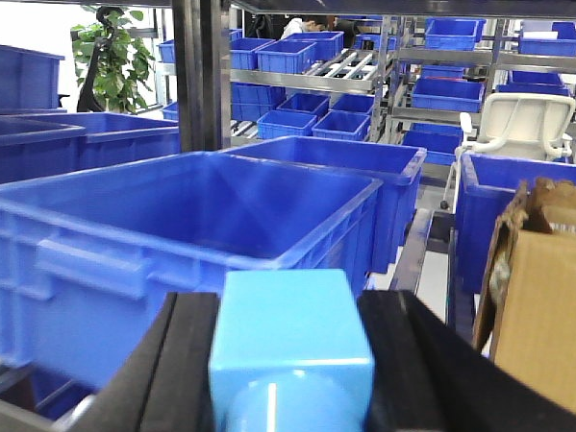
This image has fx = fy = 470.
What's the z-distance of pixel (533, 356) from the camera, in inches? about 14.8 inches
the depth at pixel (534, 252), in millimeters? about 328 millimeters
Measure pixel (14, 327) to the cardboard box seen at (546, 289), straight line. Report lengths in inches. about 17.0 inches
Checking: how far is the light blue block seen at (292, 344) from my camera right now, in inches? about 3.5 inches
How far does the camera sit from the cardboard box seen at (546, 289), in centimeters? about 35.1 centimeters
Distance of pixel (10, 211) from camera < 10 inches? no
